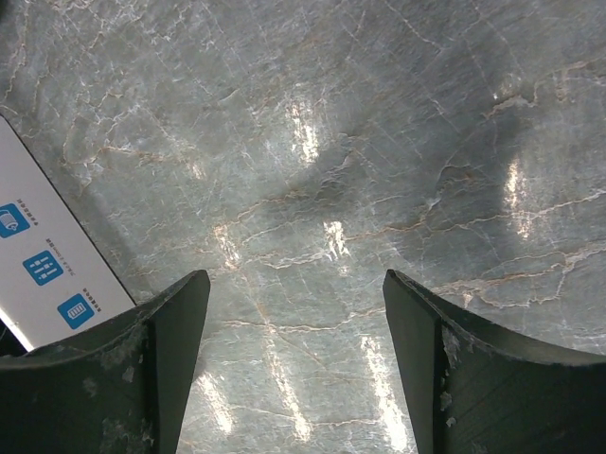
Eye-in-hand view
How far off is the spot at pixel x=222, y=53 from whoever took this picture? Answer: About 0.150 metres
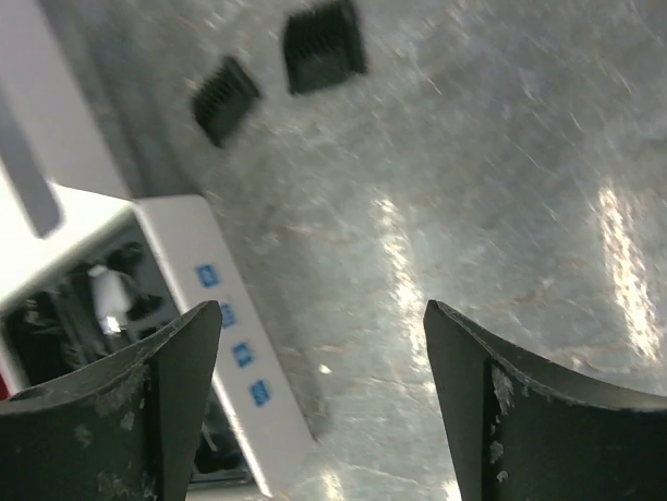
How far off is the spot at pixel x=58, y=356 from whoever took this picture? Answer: About 0.409 metres
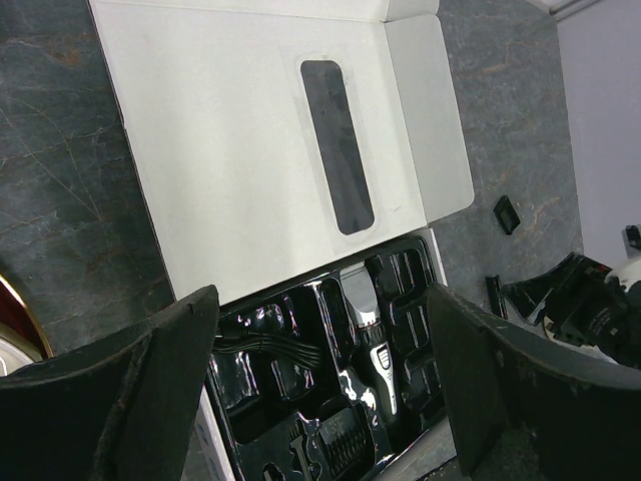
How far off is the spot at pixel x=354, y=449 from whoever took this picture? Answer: About 0.345 metres
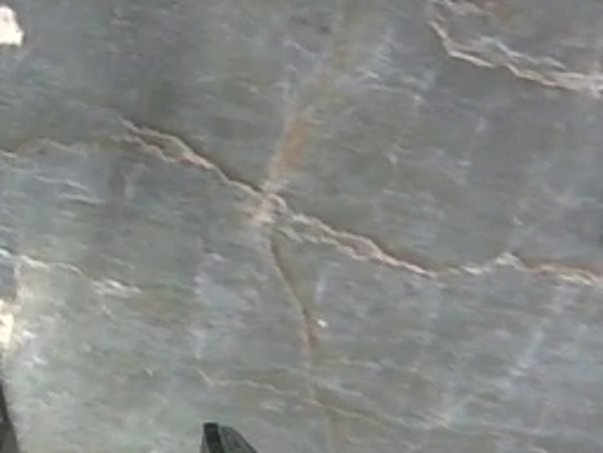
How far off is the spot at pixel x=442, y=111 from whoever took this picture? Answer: About 0.171 metres
